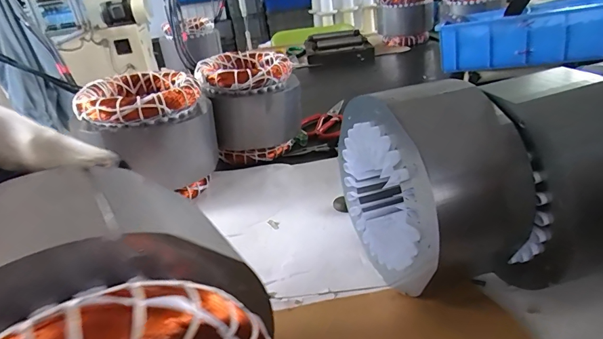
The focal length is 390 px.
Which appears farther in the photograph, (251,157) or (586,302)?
(251,157)

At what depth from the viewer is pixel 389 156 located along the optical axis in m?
0.264

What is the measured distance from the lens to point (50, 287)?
0.135 metres

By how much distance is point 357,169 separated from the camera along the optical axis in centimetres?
32.8

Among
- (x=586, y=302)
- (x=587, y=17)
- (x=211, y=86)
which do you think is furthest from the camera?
(x=587, y=17)

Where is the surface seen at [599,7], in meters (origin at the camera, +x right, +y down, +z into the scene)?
(0.462, -0.251, 0.603)

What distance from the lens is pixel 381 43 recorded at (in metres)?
1.090

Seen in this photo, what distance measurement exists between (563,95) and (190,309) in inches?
10.15

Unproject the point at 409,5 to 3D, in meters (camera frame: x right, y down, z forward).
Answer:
(0.288, -0.439, 1.040)

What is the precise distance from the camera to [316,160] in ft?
1.787

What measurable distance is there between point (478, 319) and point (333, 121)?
17.27 inches

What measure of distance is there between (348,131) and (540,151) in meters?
0.137

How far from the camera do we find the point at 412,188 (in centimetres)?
25.2

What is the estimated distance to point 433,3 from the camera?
1010mm

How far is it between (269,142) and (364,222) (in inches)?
9.46

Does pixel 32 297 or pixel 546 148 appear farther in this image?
pixel 546 148

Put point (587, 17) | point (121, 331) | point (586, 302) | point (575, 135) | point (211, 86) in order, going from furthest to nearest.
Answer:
point (587, 17)
point (211, 86)
point (586, 302)
point (575, 135)
point (121, 331)

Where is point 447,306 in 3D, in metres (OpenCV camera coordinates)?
(0.107, 0.100, 0.284)

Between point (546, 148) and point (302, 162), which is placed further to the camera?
point (302, 162)

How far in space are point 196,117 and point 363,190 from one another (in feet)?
0.718

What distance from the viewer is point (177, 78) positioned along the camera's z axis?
18.81 inches

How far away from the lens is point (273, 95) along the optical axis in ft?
1.680

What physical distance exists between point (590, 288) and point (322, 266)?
20.1 cm
